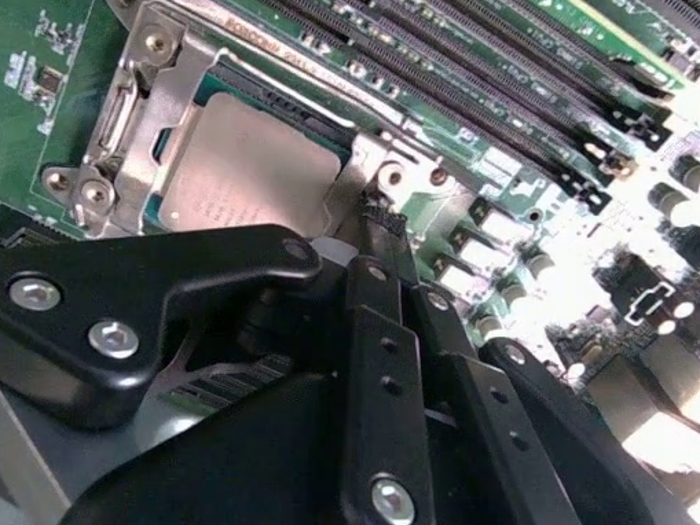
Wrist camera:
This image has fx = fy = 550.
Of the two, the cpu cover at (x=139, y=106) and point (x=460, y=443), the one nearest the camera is point (x=460, y=443).
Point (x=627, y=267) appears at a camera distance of 7 in.
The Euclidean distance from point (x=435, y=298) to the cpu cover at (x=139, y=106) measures 4 in.
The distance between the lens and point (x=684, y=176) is 6 in.
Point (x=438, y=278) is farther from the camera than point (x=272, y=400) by 3 in.
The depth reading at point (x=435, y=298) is 5 in.
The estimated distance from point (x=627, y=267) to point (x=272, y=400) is 5 in.
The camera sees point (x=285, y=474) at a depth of 3 in.
